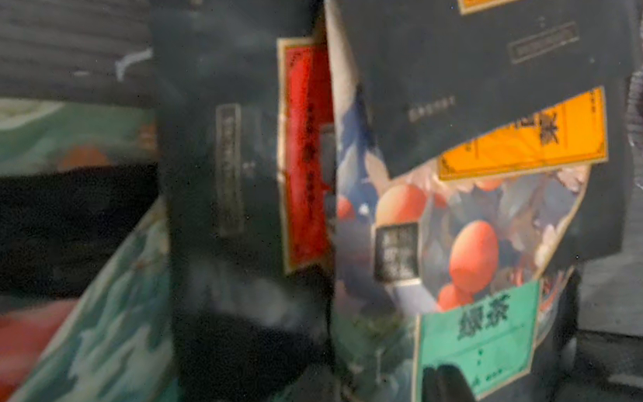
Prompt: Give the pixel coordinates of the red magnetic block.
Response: No red magnetic block in view, so I can't say.

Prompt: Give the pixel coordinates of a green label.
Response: (481, 324)

